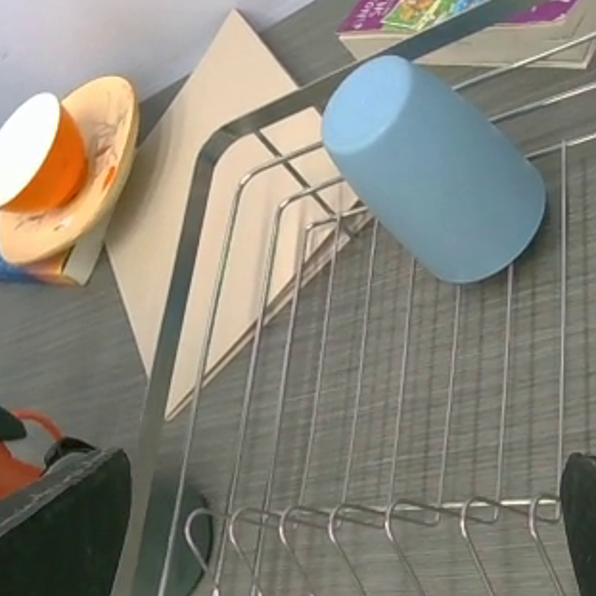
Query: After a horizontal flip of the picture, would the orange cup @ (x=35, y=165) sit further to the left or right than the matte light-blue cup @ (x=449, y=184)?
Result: Right.
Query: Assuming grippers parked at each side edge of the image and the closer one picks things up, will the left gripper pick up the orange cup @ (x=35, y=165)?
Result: Yes.
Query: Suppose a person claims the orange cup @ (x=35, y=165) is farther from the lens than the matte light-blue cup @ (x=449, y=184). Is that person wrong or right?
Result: Right.
